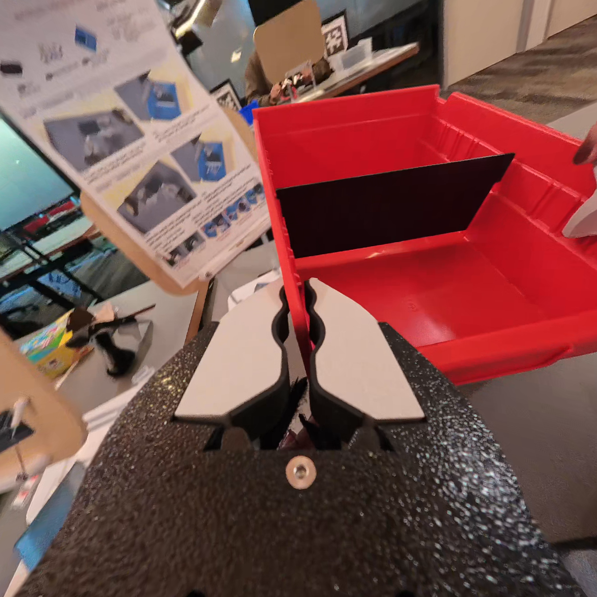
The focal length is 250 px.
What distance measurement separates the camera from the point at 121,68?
0.401 m

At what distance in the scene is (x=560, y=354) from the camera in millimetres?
134

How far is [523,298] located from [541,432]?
19.6 centimetres

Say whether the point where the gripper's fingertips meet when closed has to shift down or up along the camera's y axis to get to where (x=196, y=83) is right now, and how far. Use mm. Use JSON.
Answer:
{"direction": "up", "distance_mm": 387}

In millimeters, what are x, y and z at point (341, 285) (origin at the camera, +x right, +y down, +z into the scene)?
(40, -12, 236)

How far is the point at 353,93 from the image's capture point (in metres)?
1.503

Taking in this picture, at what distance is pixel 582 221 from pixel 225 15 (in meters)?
4.075

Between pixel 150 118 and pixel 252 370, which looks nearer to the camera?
pixel 252 370

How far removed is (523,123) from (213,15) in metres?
1.719

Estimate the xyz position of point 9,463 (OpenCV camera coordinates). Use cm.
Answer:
(-34.5, 19.7, 29.9)

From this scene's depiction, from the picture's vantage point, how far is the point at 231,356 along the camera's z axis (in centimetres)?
8.0

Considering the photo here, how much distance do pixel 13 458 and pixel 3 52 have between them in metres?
0.504

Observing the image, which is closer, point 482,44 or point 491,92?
point 491,92

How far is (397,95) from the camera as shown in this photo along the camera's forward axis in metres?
0.268

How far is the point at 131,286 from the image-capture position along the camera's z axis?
2.785 m

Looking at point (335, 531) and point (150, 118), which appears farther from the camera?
point (150, 118)

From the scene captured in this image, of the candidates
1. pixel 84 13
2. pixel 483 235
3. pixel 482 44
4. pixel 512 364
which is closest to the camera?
pixel 512 364

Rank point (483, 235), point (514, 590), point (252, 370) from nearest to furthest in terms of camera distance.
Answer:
point (514, 590), point (252, 370), point (483, 235)

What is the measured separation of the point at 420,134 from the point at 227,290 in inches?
23.09

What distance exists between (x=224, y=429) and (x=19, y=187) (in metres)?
5.360

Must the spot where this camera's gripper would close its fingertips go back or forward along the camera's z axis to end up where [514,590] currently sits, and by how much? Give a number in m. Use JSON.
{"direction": "back", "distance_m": 0.107}

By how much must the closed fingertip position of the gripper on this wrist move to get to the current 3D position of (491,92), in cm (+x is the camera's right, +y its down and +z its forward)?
(208.7, -221.6, 256.6)

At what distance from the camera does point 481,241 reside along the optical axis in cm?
24.1

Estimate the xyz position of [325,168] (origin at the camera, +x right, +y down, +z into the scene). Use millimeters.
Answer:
(33, -159, 307)

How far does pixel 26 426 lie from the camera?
0.284m

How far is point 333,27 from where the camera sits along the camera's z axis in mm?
2002

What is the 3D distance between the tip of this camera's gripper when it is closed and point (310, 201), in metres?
0.093
